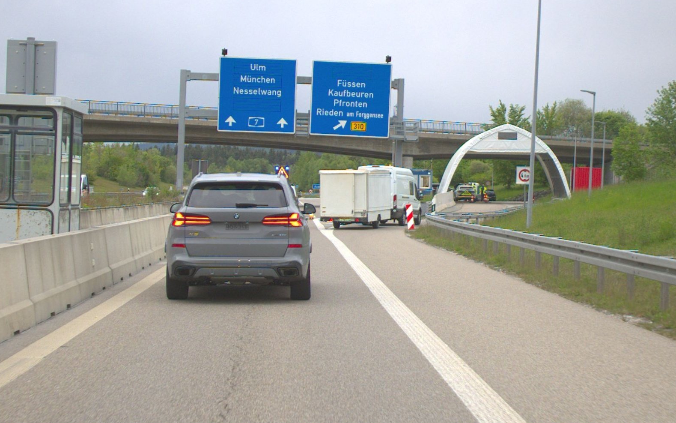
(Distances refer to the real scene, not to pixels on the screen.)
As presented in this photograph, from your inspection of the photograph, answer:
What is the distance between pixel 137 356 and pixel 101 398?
274 cm

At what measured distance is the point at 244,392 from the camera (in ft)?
36.3

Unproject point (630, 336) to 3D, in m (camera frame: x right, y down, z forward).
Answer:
(3.12, 1.33, 15.67)

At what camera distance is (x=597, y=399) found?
10862 millimetres

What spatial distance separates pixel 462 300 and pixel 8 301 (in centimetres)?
793

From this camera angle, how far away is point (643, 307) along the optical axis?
19.0 m

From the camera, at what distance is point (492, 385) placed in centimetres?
1158

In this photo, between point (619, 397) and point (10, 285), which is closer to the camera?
point (619, 397)

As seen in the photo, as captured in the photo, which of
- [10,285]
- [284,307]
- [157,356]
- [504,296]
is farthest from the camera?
[504,296]

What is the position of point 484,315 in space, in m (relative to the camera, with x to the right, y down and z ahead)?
(1.81, 1.28, 18.16)

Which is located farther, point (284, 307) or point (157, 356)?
point (284, 307)

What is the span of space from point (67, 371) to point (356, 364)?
250 centimetres

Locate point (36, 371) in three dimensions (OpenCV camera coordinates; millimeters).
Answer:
(-2507, 1321, 12179)

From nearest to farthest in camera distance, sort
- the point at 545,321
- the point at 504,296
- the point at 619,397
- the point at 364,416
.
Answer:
the point at 364,416 < the point at 619,397 < the point at 545,321 < the point at 504,296

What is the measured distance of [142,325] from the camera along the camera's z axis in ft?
53.2

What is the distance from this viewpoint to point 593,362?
1327 cm

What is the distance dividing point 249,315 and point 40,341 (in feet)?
12.3

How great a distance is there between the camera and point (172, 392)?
1110 cm

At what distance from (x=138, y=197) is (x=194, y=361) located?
48.2m

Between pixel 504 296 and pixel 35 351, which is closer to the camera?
pixel 35 351

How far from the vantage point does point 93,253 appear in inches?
801

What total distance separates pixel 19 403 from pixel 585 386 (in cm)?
438

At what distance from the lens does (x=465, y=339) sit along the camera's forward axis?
1519 cm
